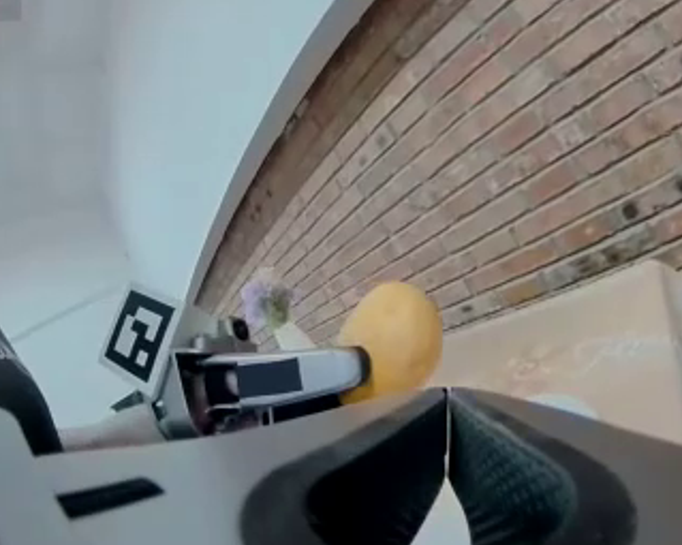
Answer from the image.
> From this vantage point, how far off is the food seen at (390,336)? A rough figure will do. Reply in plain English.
The camera is separated from the food seen at (390,336) by 20 cm.
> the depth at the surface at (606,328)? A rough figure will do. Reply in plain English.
The surface at (606,328) sits 29 cm from the camera.
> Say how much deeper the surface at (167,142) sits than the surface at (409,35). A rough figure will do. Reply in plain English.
The distance from the camera to the surface at (167,142) exceeds that to the surface at (409,35) by 80 cm.
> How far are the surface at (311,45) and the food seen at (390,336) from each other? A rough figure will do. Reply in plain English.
The distance separating the surface at (311,45) and the food seen at (390,336) is roughly 68 cm.
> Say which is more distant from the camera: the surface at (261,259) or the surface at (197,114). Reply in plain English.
Comparing the surface at (197,114) and the surface at (261,259), the more distant object is the surface at (261,259).
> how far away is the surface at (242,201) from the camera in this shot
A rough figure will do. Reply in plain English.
In camera coordinates, the surface at (242,201) has a depth of 136 cm.
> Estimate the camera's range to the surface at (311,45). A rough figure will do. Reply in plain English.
In this image, the depth of the surface at (311,45) is roughly 62 cm.
